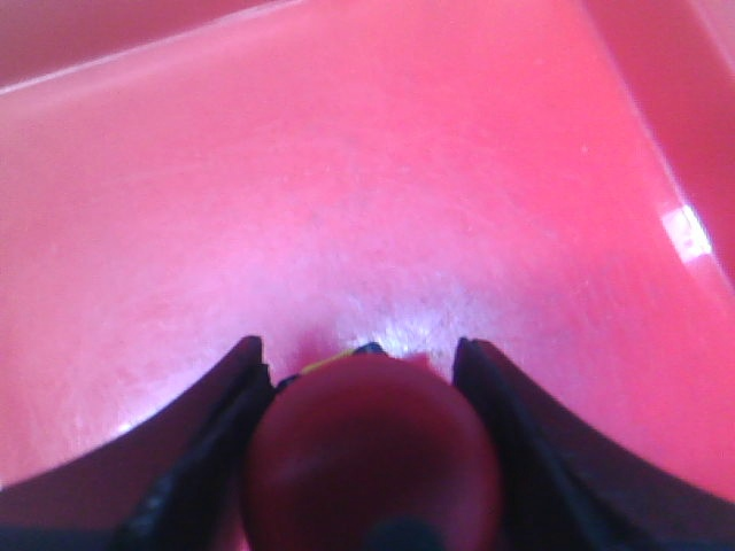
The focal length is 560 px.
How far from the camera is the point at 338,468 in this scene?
0.079 metres

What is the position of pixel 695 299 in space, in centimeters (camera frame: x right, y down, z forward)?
(9.6, 1.4, 16.6)

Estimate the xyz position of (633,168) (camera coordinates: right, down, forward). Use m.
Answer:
(0.082, -0.025, 0.176)

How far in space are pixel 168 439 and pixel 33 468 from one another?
0.095 metres

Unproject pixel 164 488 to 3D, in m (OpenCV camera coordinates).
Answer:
(-0.024, 0.028, 0.067)

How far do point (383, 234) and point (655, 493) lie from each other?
4.29 inches

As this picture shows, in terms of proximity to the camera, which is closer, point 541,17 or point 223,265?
point 223,265

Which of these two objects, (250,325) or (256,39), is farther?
(256,39)

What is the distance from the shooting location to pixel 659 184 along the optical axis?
0.571 feet

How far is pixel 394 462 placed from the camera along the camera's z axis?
7.9cm

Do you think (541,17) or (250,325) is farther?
(541,17)

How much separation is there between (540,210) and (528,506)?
0.106m

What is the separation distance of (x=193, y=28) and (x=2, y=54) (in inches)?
2.12

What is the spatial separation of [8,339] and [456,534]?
0.134m

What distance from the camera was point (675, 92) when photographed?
0.546 ft

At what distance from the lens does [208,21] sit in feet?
0.583

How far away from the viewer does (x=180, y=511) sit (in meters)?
0.070

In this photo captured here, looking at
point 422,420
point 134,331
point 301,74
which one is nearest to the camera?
point 422,420

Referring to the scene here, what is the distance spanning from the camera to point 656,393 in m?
0.159

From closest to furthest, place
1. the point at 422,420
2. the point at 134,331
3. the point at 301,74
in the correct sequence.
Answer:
1. the point at 422,420
2. the point at 134,331
3. the point at 301,74

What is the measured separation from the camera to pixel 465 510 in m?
0.079

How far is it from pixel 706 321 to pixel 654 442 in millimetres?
39

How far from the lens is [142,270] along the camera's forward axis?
0.526 ft
